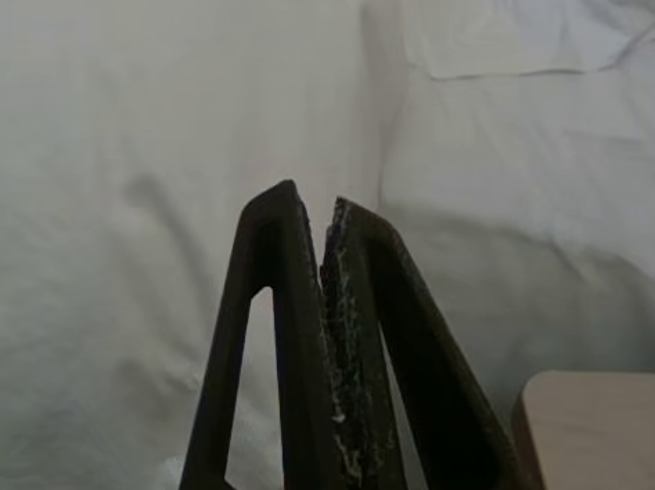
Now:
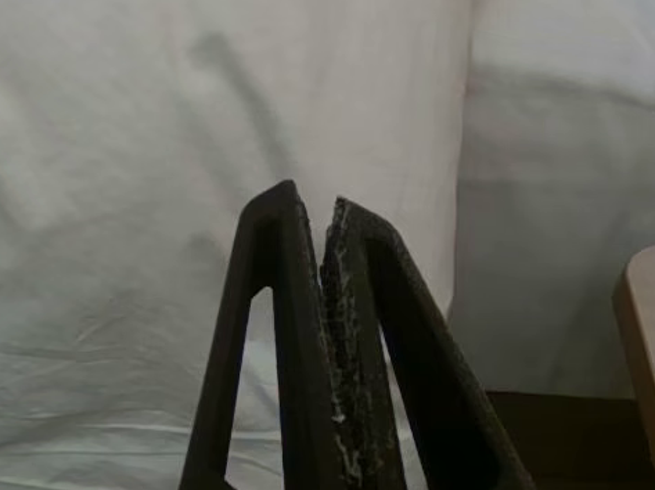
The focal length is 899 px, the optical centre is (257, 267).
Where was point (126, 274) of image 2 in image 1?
[57, 395]
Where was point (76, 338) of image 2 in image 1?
[6, 455]
